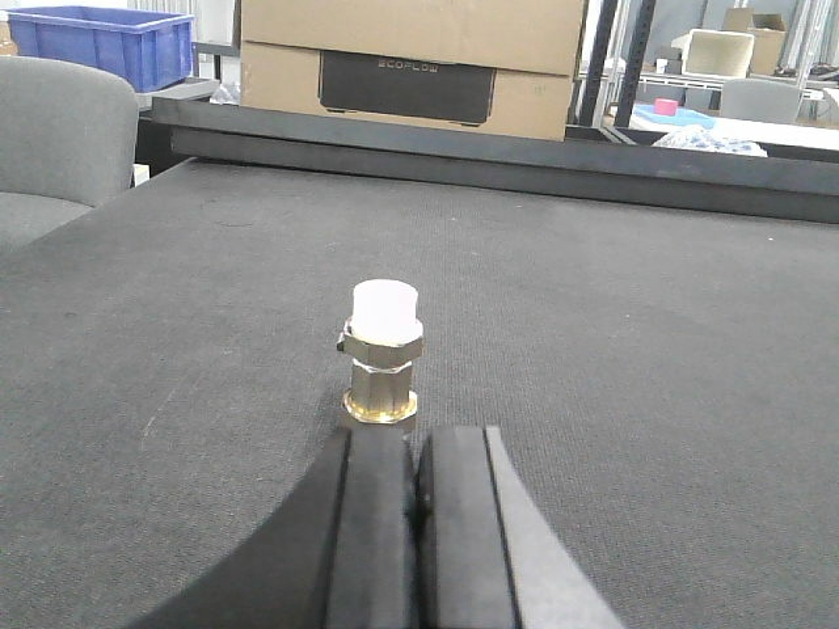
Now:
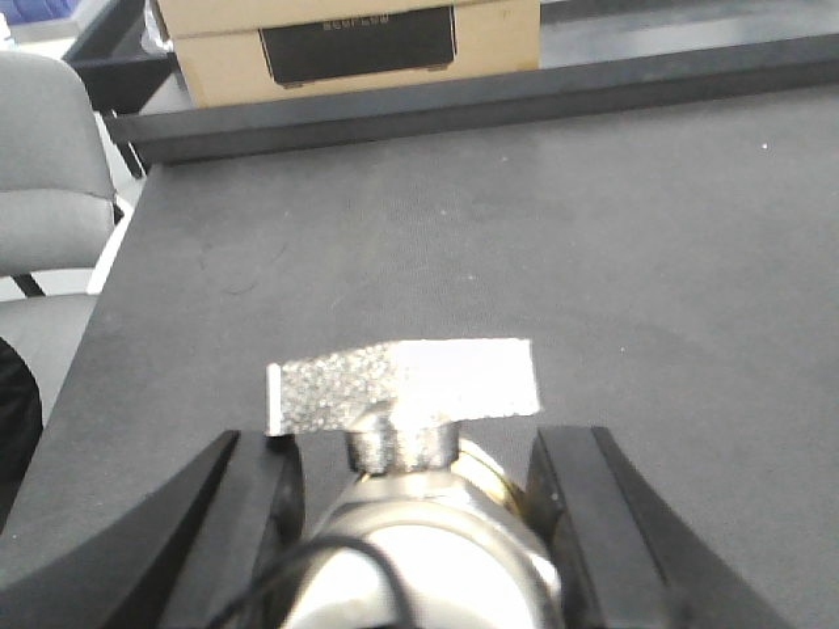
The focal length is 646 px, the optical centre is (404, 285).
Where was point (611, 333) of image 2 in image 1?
[616, 305]
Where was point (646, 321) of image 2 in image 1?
[654, 304]
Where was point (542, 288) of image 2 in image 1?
[545, 271]
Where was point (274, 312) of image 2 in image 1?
[263, 240]
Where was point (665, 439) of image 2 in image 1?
[672, 373]
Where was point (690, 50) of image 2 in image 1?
[701, 154]
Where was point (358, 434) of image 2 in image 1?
moved
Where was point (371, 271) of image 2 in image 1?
[371, 237]
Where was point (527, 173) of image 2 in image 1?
[539, 216]
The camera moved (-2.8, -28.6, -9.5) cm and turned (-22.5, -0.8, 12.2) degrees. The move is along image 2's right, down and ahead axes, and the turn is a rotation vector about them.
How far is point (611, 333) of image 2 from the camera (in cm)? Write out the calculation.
Same point in image 1: (616, 305)
Lens distortion: small
Without the rotation = (616, 305) rotated by (22.5, 0.8, -12.2) degrees = (615, -11)
Disparity in y = -11 − 333 = -344 px
Pixels from centre = -11 − 285 = -296 px
Depth = (focal length × move down − pixels from centre × move ahead) / disparity = (646 × (-28.6) − (-296) × (-9.5)) / (-344) = (-18475.6 − 2812) / (-344) = -21287.6 / (-344) = 61.9 cm
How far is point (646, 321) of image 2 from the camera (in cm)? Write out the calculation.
Same point in image 1: (654, 304)
Lens distortion: small
Without the rotation = (654, 304) rotated by (22.5, 0.8, -12.2) degrees = (656, -21)
Disparity in y = -21 − 321 = -342 px
Pixels from centre = -21 − 285 = -306 px
Depth = (focal length × move down − pixels from centre × move ahead) / disparity = (646 × (-28.6) − (-306) × (-9.5)) / (-342) = (-18475.6 − 2907) / (-342) = -21382.6 / (-342) = 62.5 cm
